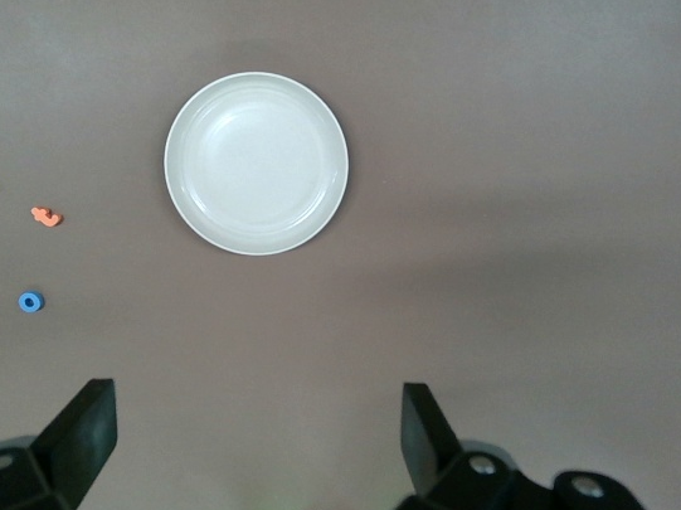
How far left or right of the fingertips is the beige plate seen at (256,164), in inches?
1.1 inches left
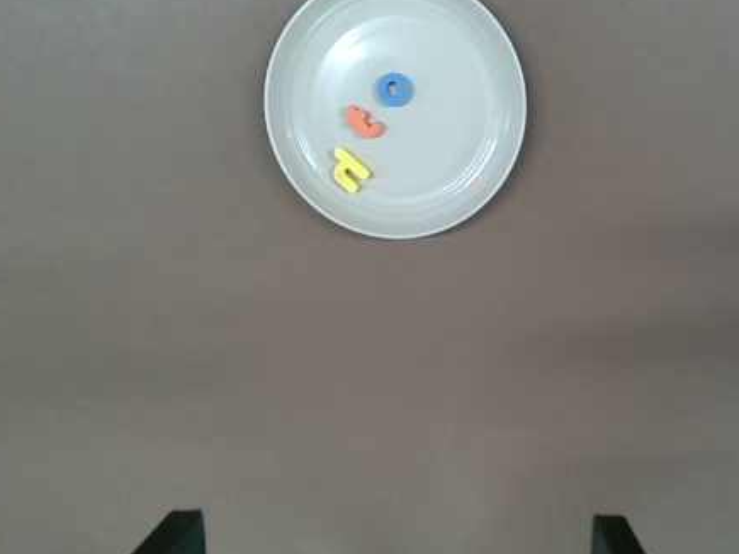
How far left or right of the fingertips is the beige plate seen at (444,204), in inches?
0.5 inches right
